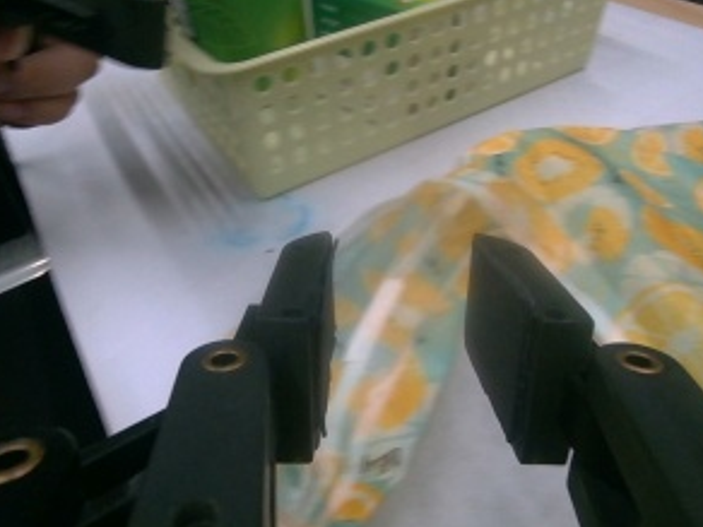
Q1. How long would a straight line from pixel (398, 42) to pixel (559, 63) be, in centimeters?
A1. 15

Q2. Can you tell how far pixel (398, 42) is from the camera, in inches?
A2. 10

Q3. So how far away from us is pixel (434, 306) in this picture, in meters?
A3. 0.21

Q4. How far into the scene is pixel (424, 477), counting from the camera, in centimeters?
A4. 18

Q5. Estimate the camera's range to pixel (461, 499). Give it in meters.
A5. 0.17

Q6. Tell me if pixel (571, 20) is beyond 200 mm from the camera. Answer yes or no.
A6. yes

